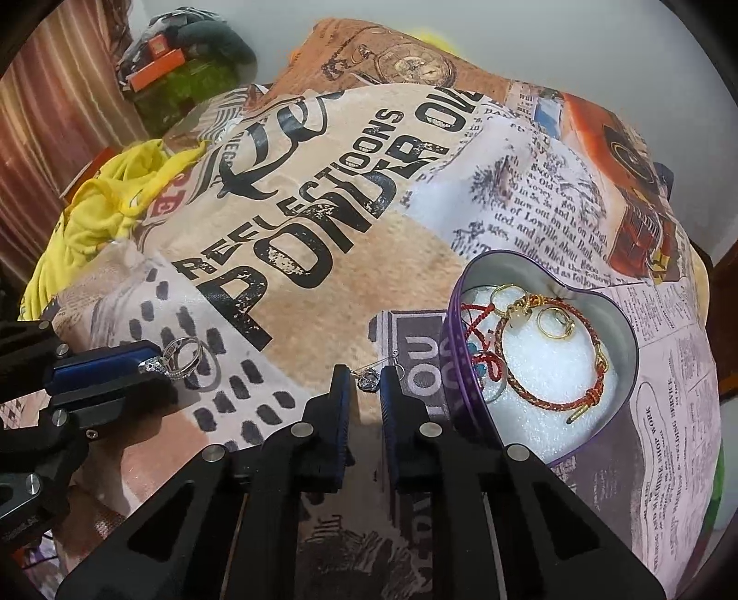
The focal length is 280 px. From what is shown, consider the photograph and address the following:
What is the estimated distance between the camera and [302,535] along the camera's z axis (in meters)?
0.08

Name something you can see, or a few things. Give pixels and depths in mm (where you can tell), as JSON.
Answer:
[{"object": "heart-shaped tin", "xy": [632, 343]}, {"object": "small earring", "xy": [369, 379], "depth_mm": 125}, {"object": "heart tin", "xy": [454, 365], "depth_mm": 105}]

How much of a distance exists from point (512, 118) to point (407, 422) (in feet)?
0.79

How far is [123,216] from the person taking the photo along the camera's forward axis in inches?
13.43

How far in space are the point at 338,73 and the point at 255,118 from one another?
146mm

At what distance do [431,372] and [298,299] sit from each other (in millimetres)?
69

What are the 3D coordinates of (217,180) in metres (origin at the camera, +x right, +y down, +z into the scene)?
(-0.114, -0.100, 0.192)

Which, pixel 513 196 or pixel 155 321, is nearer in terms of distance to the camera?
pixel 155 321

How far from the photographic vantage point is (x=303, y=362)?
122 mm

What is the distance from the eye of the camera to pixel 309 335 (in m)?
0.13

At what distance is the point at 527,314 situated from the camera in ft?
0.38

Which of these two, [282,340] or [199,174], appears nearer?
[282,340]

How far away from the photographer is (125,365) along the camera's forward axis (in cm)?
8.3

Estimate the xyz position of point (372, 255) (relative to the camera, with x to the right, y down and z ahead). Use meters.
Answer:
(0.007, -0.026, 0.149)

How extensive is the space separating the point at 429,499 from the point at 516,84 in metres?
0.73

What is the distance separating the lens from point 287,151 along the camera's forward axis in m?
0.19

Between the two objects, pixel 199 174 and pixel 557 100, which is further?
pixel 557 100

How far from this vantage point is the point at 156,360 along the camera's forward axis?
93 mm
